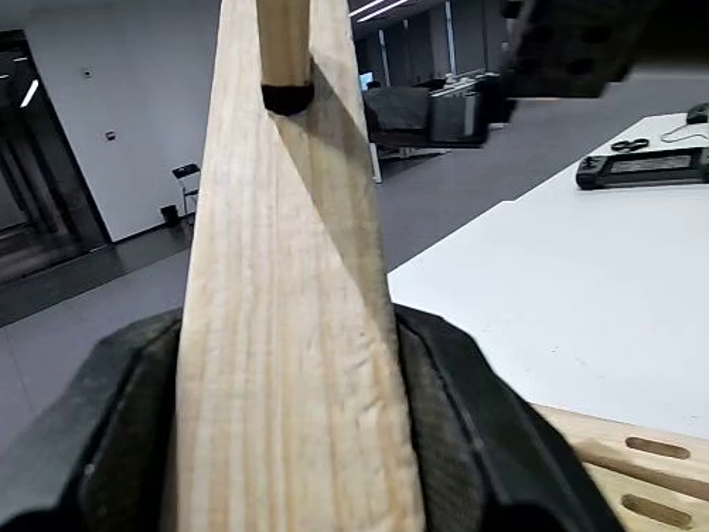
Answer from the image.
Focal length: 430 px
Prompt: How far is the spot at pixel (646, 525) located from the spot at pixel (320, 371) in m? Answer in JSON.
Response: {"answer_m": 0.233}

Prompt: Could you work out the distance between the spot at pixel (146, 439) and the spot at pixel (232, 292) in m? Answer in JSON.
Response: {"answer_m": 0.031}

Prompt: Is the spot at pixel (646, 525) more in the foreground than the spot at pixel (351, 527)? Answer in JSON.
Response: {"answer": false}

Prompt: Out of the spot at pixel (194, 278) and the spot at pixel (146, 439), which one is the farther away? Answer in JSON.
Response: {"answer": "spot at pixel (194, 278)"}

